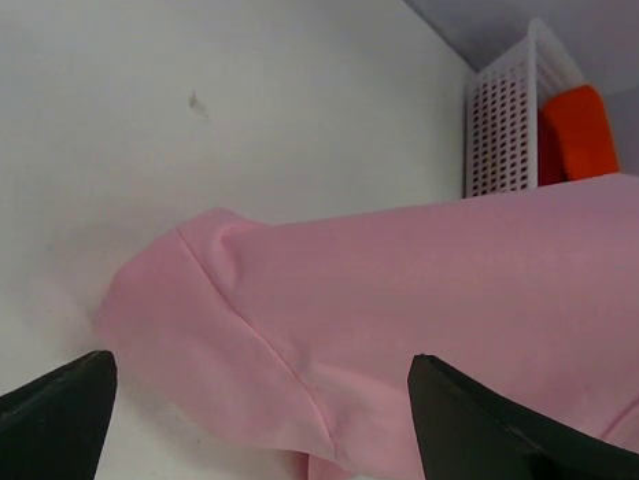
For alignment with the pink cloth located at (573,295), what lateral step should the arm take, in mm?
Right: 123 millimeters.
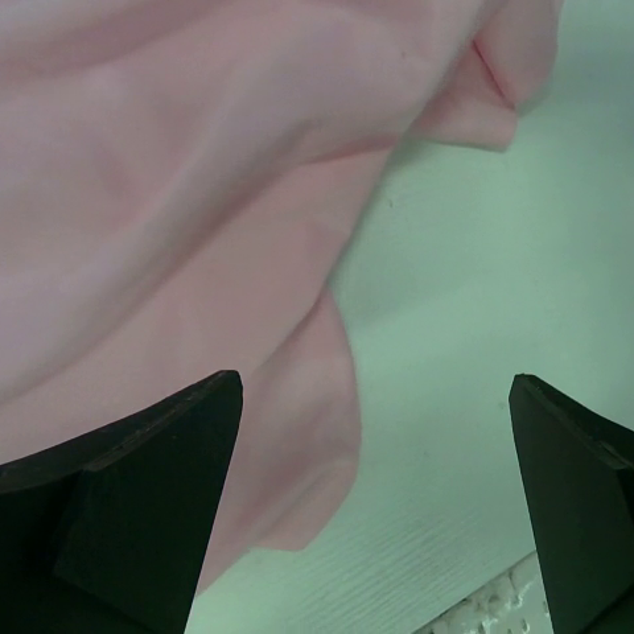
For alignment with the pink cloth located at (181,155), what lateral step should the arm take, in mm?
Left: 88 millimeters.
